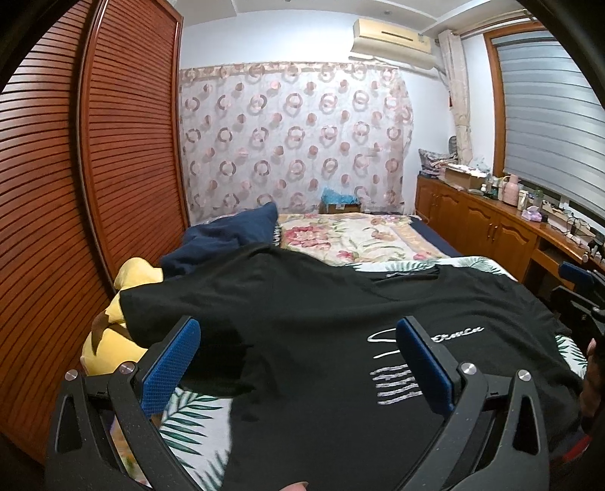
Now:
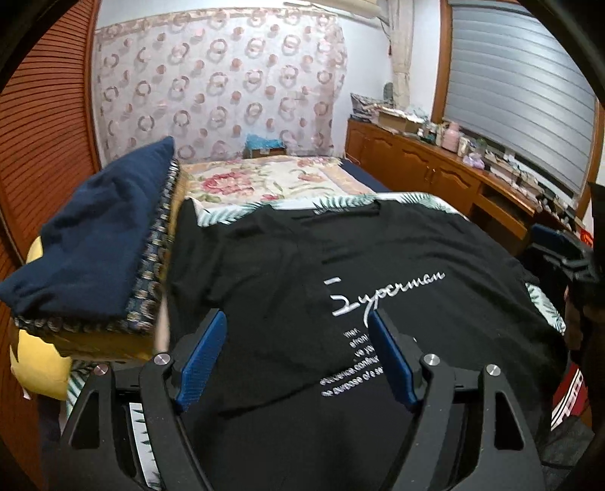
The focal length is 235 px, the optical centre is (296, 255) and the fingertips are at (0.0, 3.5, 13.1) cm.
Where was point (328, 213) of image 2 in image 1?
[397, 276]
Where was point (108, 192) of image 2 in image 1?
[230, 244]
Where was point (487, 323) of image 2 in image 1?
[512, 367]
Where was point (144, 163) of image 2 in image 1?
[259, 226]
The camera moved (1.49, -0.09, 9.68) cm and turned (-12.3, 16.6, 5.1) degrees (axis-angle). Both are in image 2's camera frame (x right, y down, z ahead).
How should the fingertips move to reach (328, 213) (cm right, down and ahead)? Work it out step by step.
In image 1: (397, 276)
Lens distortion: small
With the camera's turn undone = (397, 276) rotated by (12.3, -16.6, -5.1) degrees = (323, 220)
Disparity in y = 220 - 213 = 7 px, too small to triangulate
Estimated depth ≈ 34.1 cm
Right of the camera ≈ 4.8 cm
Down from the camera ≈ -6.3 cm
From the fingertips = (right, down, depth) - fingertips = (4.8, -6.3, 34.1) - (0.0, 3.5, 13.1) = (4.8, -9.8, 21.0) cm
Would the fingertips close on that exact spot? no
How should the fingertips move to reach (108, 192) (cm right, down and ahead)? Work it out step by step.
In image 1: (230, 244)
Lens distortion: too large to triangulate
Estimated depth ≈ 18.5 cm
Right of the camera ≈ -20.1 cm
Down from the camera ≈ -6.8 cm
From the fingertips = (right, down, depth) - fingertips = (-20.1, -6.8, 18.5) - (0.0, 3.5, 13.1) = (-20.1, -10.3, 5.4) cm
Would the fingertips close on that exact spot? no
